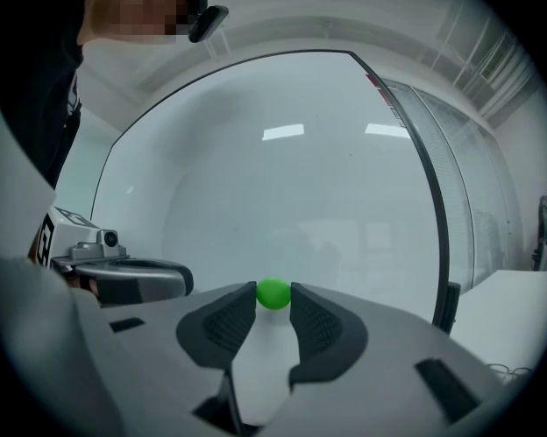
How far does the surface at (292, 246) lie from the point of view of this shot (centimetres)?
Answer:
Approx. 15.1 centimetres
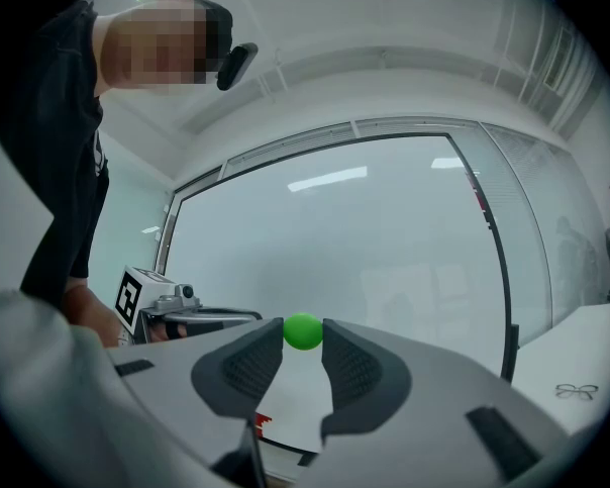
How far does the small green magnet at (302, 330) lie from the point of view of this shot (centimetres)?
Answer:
Approx. 9.9 centimetres
